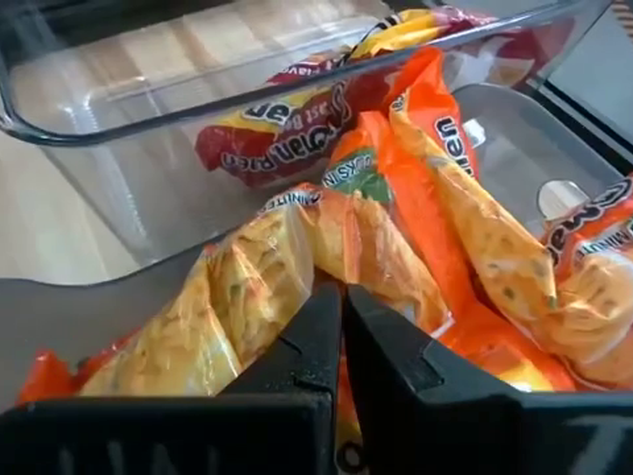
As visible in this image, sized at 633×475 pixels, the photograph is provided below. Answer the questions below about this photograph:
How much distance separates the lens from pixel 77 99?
0.746ft

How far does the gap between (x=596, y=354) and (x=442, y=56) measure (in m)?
0.091

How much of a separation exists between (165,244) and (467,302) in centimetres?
12.8

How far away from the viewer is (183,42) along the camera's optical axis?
0.260 meters

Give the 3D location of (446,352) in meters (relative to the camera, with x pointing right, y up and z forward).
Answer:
(0.021, -0.019, 0.072)

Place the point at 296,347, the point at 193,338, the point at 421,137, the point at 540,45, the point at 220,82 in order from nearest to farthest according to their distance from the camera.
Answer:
the point at 296,347
the point at 193,338
the point at 421,137
the point at 540,45
the point at 220,82

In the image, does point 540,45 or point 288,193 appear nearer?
point 288,193

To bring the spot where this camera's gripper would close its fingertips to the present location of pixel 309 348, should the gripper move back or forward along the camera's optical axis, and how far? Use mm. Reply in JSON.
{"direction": "back", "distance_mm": 37}

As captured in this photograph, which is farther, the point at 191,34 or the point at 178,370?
the point at 191,34

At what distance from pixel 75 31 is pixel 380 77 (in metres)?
0.217

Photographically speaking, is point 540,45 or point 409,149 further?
point 540,45

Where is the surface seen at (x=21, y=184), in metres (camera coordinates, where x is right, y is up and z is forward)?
(-0.137, 0.025, 0.198)

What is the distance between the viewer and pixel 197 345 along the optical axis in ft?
0.307

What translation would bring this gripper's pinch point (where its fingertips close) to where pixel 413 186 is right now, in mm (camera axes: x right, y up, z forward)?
(16, 31, 1)

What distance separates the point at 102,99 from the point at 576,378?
24.2 cm

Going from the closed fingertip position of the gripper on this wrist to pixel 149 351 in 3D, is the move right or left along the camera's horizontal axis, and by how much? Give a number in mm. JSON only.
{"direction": "left", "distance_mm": 46}

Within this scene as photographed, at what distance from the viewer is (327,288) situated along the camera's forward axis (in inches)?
4.07

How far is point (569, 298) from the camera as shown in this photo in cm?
10.4

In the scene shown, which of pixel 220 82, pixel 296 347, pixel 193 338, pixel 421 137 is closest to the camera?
pixel 296 347

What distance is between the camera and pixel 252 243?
9.9 cm

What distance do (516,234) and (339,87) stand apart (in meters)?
0.068

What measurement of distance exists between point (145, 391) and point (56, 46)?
0.784 feet

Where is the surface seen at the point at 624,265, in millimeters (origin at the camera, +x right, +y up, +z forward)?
(74, -7, 105)

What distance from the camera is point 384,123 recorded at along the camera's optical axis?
4.65 inches

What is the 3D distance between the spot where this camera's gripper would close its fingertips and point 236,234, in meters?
0.034

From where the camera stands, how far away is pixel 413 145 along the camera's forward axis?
11.4 centimetres

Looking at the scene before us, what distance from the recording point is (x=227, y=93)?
0.241m
